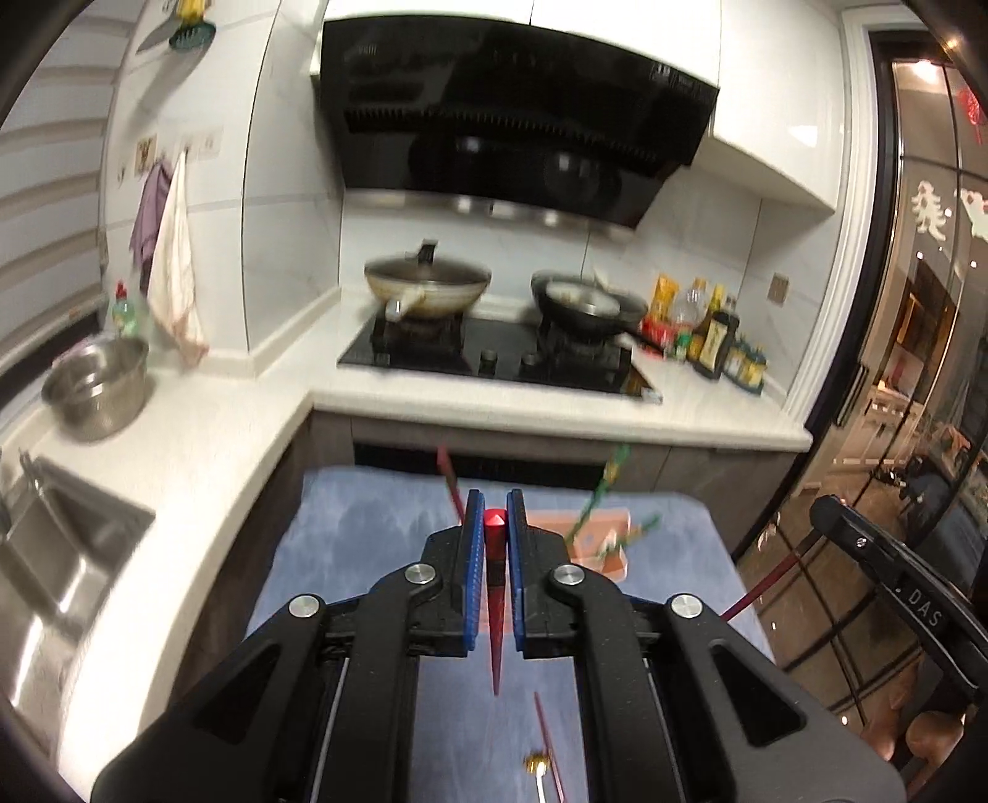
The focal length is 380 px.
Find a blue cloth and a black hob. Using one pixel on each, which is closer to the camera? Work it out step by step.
Blue cloth: at (362, 522), depth ~ 50.3 cm
Black hob: at (468, 346), depth ~ 95.0 cm
Depths: 50.3 < 95.0
Closer: blue cloth
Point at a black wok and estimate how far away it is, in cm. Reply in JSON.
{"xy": [588, 319], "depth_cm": 86.6}
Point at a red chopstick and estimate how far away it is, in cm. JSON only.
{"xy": [444, 461], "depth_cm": 34.4}
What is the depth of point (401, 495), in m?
0.563
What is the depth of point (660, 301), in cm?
119.1
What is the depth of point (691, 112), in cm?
58.8
